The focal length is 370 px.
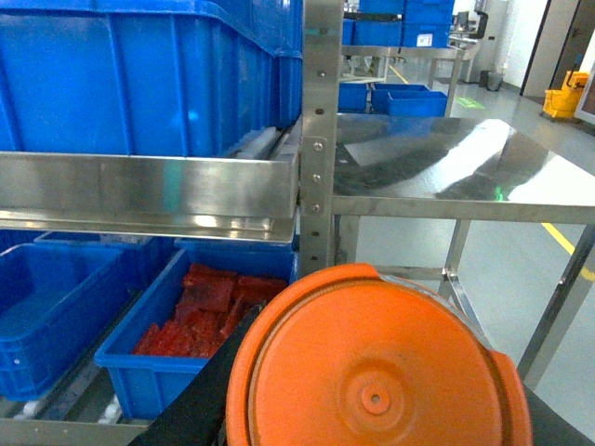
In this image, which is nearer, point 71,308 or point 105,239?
point 71,308

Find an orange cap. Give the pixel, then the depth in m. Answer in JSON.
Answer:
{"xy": [376, 368], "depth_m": 0.066}

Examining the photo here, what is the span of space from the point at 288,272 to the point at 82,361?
21.91 inches

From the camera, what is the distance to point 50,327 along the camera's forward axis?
2.607 ft

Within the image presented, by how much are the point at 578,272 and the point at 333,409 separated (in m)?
0.892

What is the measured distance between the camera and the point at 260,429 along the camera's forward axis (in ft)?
0.207

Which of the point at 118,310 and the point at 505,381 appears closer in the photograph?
the point at 505,381

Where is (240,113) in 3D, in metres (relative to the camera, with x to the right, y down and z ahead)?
(-0.094, -0.173, 0.548)

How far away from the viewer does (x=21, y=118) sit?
0.418 meters

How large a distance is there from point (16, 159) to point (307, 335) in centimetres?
49.5

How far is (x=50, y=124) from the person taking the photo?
41.9 centimetres

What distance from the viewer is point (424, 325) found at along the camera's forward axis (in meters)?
0.068

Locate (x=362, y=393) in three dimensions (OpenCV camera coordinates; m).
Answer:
(0.010, 0.028, 0.065)

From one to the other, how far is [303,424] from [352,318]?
2.0 cm

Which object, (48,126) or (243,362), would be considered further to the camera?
(48,126)

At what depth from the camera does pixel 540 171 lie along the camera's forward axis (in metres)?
0.806

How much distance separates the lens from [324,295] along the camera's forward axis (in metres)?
0.067

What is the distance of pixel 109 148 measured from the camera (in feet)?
1.405
